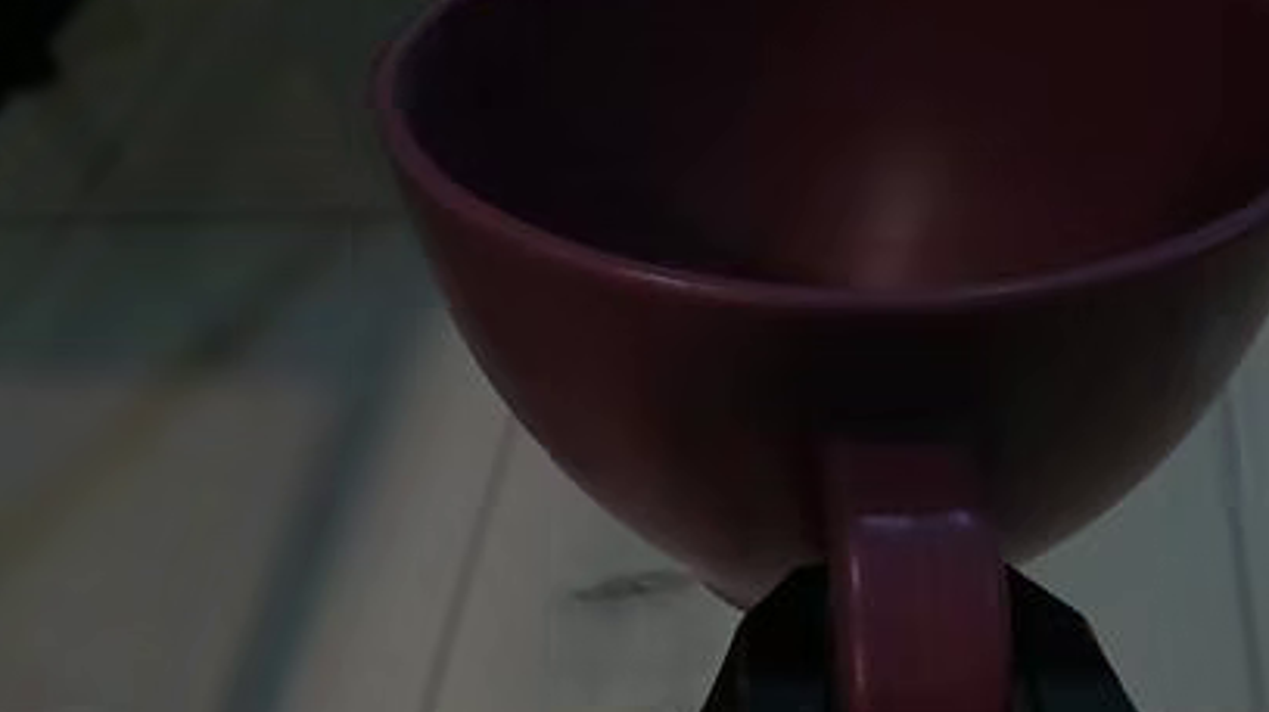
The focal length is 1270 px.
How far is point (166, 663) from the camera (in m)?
0.938
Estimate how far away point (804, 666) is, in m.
0.085
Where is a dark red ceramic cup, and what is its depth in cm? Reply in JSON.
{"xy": [856, 222], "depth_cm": 17.9}
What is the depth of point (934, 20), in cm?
17.1
